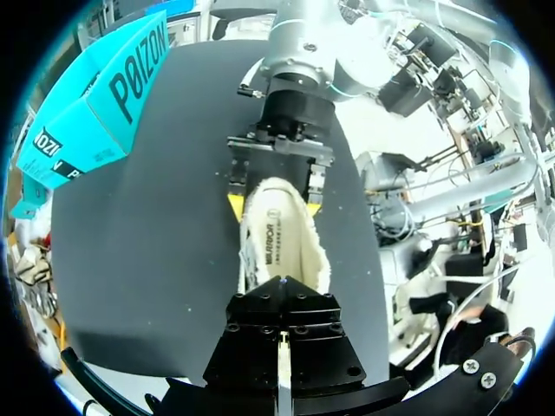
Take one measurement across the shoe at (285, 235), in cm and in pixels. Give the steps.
Physical size ≈ 8.6 cm
Endpoints: (240, 235), (317, 235)
Apparent size = 317 - 240 = 77 px
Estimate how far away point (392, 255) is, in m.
0.87
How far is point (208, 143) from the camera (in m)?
0.26
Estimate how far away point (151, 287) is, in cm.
19.2
